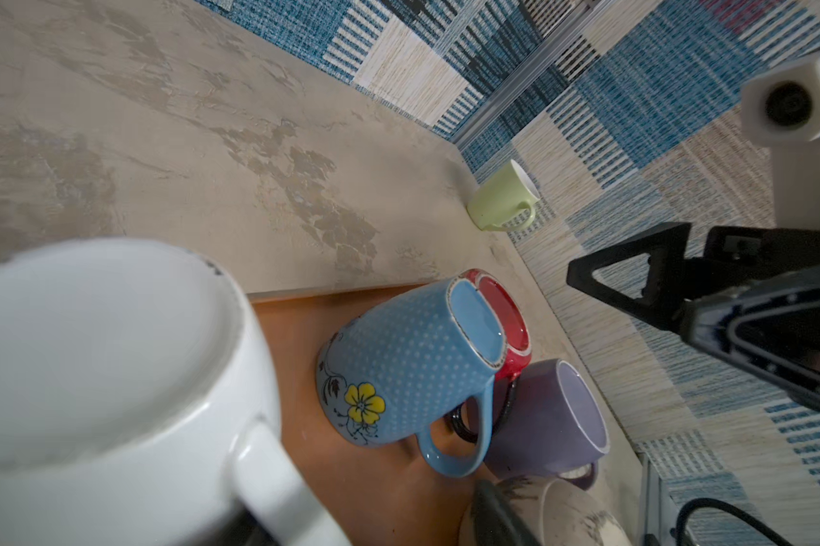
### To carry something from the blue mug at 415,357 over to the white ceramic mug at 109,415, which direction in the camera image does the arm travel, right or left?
Left

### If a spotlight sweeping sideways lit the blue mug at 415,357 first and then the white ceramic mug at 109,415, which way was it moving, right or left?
Left

